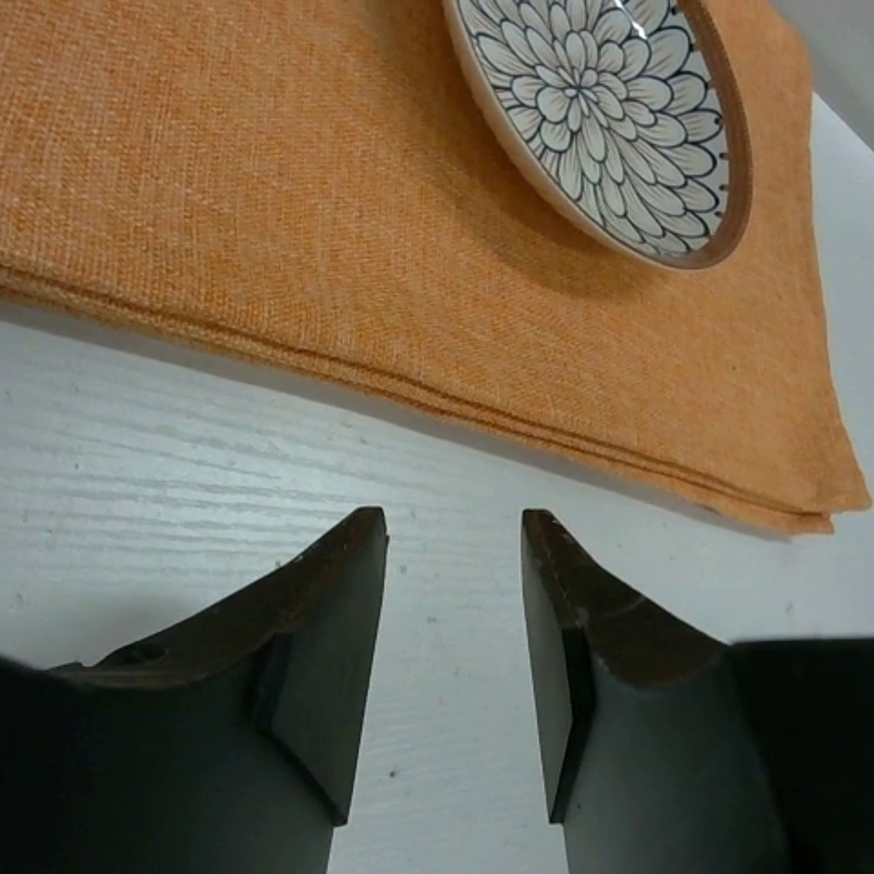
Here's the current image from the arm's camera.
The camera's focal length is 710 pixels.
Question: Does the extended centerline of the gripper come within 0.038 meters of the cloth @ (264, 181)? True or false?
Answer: False.

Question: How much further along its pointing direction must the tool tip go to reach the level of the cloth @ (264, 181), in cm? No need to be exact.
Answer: 12 centimeters.

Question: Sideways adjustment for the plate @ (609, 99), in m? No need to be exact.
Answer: Right 0.06 meters.

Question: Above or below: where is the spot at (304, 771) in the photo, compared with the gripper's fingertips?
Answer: Below.

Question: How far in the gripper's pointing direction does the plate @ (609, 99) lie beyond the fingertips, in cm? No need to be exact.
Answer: 27 centimeters.

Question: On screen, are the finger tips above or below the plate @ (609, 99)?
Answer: Below.

